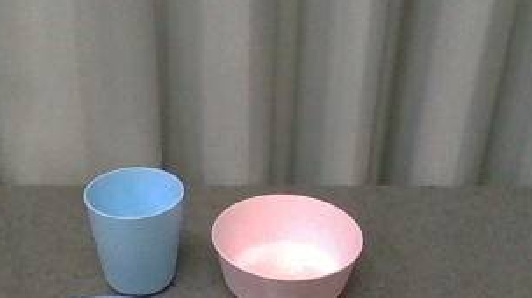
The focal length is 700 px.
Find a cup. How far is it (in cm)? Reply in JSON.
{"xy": [143, 263], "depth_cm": 54.0}
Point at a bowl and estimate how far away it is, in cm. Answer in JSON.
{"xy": [287, 249], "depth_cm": 60.6}
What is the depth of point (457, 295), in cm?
55.9
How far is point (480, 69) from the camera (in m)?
0.66
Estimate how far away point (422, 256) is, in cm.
60.7
